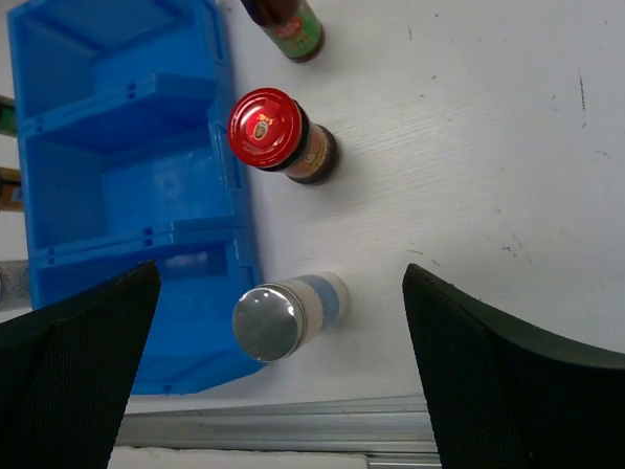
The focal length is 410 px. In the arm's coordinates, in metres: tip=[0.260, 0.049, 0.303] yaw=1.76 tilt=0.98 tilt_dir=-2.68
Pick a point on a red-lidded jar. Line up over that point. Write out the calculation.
Red-lidded jar: at (272, 136)
Spot straight below the gripper: (396, 252)
Gap right in the picture ≈ -0.079 m
Gap up in the picture ≈ 0.096 m
Picture right, in the arm's axes = (cos(yaw), sin(yaw)) = (cos(1.76), sin(1.76)) = (-0.188, 0.982)
Picture up, in the arm's axes = (-sin(yaw), cos(yaw)) = (-0.982, -0.188)
Move = gap right × picture right + gap up × picture up = -0.079 × (-0.188, 0.982) + 0.096 × (-0.982, -0.188) = (-0.079, -0.096) m
New position = tip + move = (0.260, 0.049) + (-0.079, -0.096) = (0.181, -0.047) m
Distance to move = √((-0.079)² + (-0.096)²) = 0.124 m
Lined up before the move (within 0.02 m)? 0.124 ≥ 0.02, so no
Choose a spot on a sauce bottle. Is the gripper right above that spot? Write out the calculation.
Sauce bottle: at (277, 7)
Spot straight below the gripper: (396, 252)
Gap right in the picture ≈ -0.091 m
Gap up in the picture ≈ 0.223 m
Picture right, in the arm's axes = (cos(yaw), sin(yaw)) = (cos(1.76), sin(1.76)) = (-0.188, 0.982)
Picture up, in the arm's axes = (-sin(yaw), cos(yaw)) = (-0.982, -0.188)
Move = gap right × picture right + gap up × picture up = -0.091 × (-0.188, 0.982) + 0.223 × (-0.982, -0.188) = (-0.202, -0.131) m
New position = tip + move = (0.260, 0.049) + (-0.202, -0.131) = (0.058, -0.082) m
Distance to move = √((-0.202)² + (-0.131)²) = 0.241 m
Lined up (within 0.02 m)? 0.241 ≥ 0.02, so no
